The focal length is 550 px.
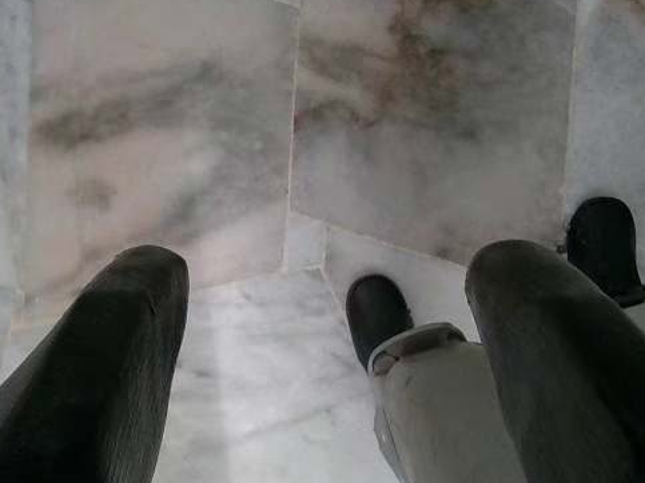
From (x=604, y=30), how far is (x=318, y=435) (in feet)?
1.891

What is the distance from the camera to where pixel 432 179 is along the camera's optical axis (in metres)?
0.633

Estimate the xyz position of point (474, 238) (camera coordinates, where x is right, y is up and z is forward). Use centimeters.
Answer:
(17.5, 0.4, 63.8)

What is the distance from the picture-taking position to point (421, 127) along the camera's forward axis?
63.0 cm

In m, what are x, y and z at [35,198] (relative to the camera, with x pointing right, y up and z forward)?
(-0.344, 0.052, 0.626)

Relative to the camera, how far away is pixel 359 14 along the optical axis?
62.1cm

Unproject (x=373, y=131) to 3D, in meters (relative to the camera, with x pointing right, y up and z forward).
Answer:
(0.058, 0.128, 0.629)

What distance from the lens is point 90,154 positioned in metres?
0.625

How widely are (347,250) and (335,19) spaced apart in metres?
0.267

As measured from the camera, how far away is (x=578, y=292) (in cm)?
8.1

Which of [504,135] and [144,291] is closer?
[144,291]

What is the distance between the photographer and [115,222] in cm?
63.0

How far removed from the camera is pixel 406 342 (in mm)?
332

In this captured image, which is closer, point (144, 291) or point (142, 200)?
point (144, 291)

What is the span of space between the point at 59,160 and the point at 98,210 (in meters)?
0.075

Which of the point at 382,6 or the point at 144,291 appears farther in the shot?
the point at 382,6

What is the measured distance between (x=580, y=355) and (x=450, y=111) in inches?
23.38

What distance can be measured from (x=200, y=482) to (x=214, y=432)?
0.065m

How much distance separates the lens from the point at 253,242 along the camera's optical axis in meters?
0.635

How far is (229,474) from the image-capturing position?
652 mm

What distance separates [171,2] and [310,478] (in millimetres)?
590
